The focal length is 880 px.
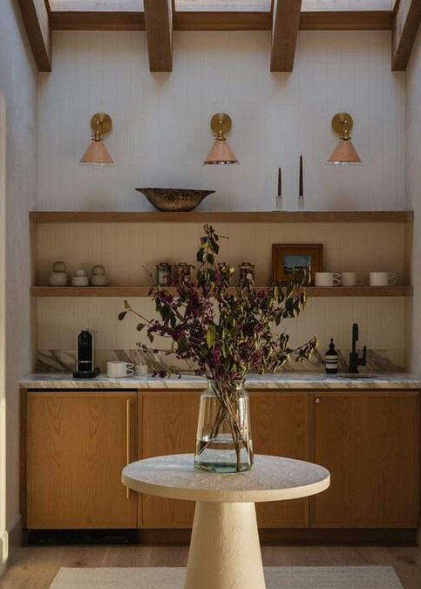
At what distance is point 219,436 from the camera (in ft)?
9.62

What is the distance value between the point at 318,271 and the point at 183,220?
897 mm

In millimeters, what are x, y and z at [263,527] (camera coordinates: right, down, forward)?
(296, 1294, 4875)

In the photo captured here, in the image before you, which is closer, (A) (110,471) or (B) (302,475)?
(B) (302,475)

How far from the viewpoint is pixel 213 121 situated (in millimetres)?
5514

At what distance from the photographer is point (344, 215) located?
17.3 feet

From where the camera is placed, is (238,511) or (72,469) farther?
(72,469)

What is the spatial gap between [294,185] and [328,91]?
625mm

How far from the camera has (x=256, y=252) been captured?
550 centimetres

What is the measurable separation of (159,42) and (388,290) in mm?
2002

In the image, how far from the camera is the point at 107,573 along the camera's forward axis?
4317 mm

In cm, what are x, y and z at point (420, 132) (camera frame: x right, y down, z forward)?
(120, -92, 504)

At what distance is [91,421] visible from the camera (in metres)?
4.89

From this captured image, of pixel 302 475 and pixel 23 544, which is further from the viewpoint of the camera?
pixel 23 544

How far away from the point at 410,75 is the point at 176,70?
1438 mm

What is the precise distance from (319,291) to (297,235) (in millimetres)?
446

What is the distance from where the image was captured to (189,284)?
9.53 ft

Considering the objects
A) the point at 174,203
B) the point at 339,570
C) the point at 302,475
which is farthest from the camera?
the point at 174,203

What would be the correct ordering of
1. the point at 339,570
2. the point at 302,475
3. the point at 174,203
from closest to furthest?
the point at 302,475 < the point at 339,570 < the point at 174,203

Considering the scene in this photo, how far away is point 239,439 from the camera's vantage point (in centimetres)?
292

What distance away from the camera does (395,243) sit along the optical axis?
217 inches

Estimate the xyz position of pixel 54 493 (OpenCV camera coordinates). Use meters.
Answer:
(-0.86, 1.10, 4.87)

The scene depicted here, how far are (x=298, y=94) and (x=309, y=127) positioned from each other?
0.72 feet
